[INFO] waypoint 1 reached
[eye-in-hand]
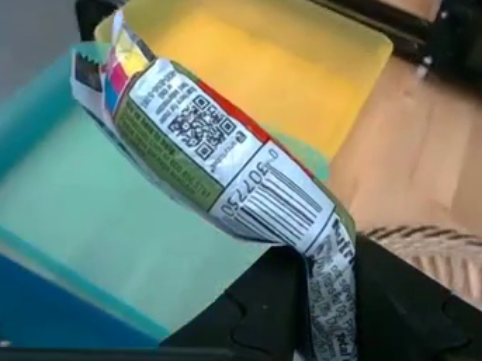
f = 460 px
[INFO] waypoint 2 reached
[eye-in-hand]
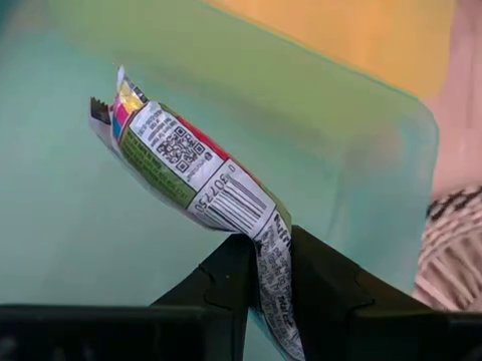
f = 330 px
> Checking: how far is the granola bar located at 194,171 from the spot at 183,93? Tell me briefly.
About 14.0 centimetres.
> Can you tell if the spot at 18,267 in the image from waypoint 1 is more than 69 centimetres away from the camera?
No
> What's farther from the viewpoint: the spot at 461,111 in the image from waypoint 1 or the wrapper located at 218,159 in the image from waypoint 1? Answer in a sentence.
It's the spot at 461,111 in the image from waypoint 1.
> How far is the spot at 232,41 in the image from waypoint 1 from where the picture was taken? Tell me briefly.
54.7 centimetres.
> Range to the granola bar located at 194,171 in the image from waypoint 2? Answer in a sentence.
The depth is 8.7 centimetres.
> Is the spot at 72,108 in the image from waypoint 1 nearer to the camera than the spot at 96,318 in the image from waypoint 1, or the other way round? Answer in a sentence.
The spot at 96,318 in the image from waypoint 1 is closer.
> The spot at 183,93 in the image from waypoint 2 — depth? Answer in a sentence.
Its depth is about 21.3 centimetres.
